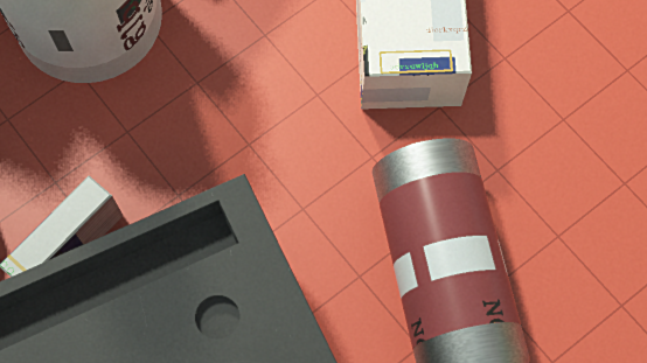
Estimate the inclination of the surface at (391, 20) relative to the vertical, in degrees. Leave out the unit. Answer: 90
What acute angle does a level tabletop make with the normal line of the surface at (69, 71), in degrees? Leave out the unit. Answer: 0
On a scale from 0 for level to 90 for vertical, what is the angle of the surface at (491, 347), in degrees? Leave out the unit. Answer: 11
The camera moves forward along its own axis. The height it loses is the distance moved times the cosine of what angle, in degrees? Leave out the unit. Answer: 21
